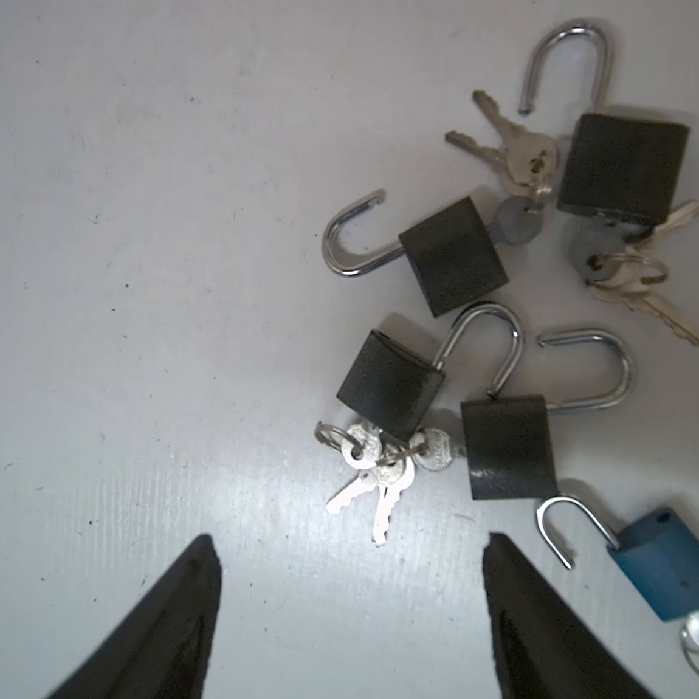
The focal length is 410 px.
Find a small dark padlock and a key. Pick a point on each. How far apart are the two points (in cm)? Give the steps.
Small dark padlock: pixel (392, 383), depth ≈ 15.0 cm
Key: pixel (517, 221), depth ≈ 14.4 cm
Difference across the image ≈ 7.0 cm
Depth difference = 15.0 - 14.4 = 0.6 cm
Straight-line distance = √(difference across the image² + depth difference²) = √(7.0² + 0.6²) = 7.0 cm
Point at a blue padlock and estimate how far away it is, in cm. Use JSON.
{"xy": [659, 553], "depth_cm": 13.1}
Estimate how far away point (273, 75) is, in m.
0.171
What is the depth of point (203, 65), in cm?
17.9
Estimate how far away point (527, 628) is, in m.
0.071
